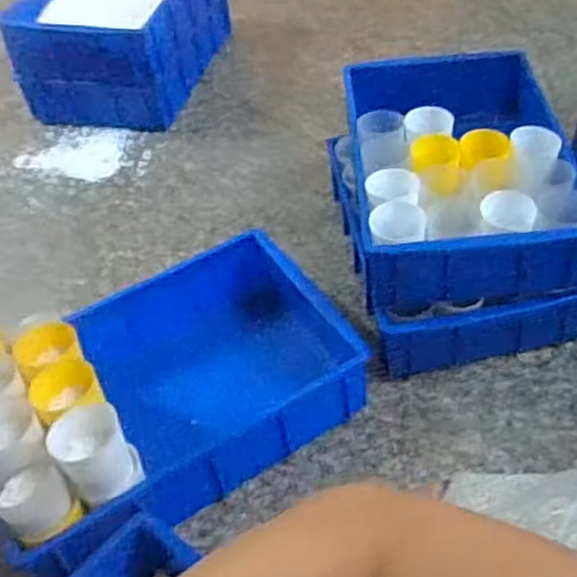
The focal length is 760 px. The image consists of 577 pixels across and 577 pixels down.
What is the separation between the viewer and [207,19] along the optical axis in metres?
1.457

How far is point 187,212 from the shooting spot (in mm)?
1202

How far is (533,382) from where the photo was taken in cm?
91.8

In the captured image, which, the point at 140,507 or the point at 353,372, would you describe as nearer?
the point at 140,507

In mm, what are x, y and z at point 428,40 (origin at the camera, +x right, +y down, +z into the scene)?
(290, -517, 1520)

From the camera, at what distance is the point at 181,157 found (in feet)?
4.266

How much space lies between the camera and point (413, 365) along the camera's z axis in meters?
0.936

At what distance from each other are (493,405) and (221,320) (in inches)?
13.81

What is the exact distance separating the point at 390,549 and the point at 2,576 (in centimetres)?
57.2

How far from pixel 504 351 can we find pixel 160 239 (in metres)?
0.537

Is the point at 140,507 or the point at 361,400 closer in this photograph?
the point at 140,507

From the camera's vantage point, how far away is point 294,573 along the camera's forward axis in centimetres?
30.4

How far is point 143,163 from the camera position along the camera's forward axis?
51.19 inches

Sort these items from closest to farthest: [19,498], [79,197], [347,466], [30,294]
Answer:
1. [19,498]
2. [347,466]
3. [30,294]
4. [79,197]

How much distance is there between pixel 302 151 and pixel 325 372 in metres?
0.533

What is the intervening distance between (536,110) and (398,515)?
2.786 ft

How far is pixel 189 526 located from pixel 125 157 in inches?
27.01

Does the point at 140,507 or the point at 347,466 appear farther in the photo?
the point at 347,466

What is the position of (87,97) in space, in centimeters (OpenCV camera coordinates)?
(-34.7, -33.5, 136.1)

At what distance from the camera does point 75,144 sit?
135.7 cm

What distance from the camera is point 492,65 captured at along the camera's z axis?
1.035m

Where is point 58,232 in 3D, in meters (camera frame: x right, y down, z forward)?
(-0.343, -0.088, 1.205)

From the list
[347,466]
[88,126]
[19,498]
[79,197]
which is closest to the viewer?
[19,498]
